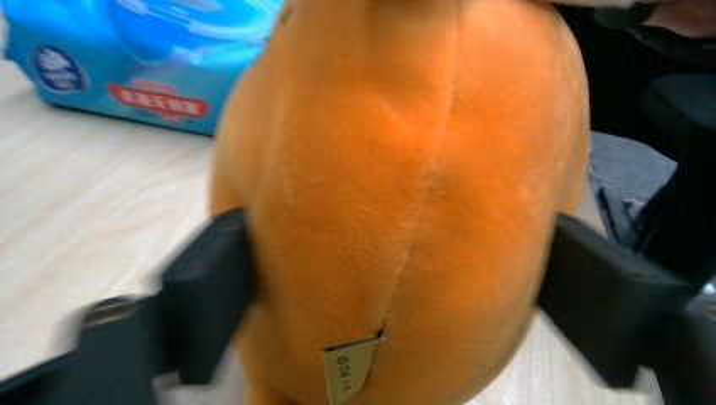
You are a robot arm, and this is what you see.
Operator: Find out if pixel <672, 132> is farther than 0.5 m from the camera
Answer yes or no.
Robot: no
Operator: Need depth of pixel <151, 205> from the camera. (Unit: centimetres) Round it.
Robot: Looks like 19 cm.
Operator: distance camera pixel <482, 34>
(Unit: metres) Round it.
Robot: Its depth is about 0.06 m.
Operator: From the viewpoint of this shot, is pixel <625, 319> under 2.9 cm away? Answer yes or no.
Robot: no
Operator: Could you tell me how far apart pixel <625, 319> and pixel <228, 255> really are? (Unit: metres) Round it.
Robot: Close to 0.07 m.
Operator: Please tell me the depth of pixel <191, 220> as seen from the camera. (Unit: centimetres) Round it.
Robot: Roughly 19 cm from the viewpoint.
